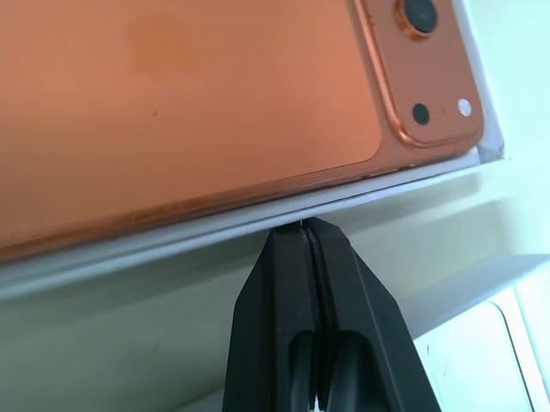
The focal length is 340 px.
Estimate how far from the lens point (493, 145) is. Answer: 12.9 cm.
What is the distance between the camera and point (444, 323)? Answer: 9.9 cm.
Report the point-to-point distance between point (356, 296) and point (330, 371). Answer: 1.4 cm.
